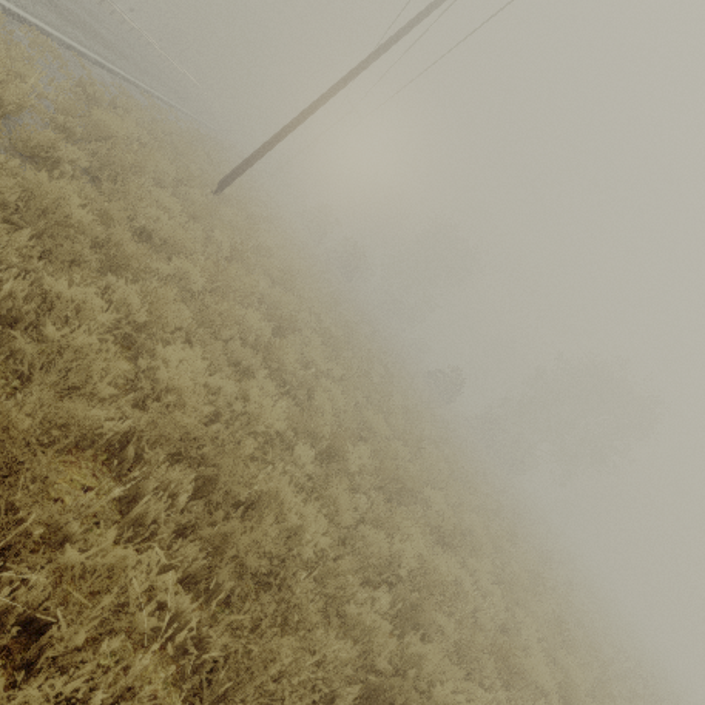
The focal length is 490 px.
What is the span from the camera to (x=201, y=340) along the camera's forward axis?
6141mm

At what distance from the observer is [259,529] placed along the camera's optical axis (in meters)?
3.91

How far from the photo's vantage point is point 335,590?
4.54 meters

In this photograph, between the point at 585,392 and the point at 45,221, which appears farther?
the point at 585,392

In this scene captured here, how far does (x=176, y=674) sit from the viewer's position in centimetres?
314

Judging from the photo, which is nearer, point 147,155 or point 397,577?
point 397,577

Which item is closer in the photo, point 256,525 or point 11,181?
point 256,525

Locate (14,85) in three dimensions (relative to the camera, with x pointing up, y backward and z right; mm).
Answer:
(3404, -6672, -4257)

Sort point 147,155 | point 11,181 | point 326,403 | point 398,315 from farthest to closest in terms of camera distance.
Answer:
point 398,315
point 147,155
point 326,403
point 11,181

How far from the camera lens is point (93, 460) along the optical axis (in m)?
3.87

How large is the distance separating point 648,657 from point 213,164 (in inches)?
1318

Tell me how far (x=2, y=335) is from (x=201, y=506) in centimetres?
195

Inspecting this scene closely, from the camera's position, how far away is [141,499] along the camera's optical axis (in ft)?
12.2

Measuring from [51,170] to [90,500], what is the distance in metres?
5.04

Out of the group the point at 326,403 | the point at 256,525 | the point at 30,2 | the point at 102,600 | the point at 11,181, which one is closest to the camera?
the point at 102,600

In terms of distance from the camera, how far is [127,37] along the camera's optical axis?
92.2 feet

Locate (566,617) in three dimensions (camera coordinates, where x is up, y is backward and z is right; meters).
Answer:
(-7.97, -14.39, 6.49)

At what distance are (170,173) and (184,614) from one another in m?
10.2

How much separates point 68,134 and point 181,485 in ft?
21.5

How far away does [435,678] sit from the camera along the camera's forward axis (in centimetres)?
484

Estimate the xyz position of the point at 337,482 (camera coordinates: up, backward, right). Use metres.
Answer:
(-1.50, -5.78, -0.15)

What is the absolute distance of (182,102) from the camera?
1174 inches
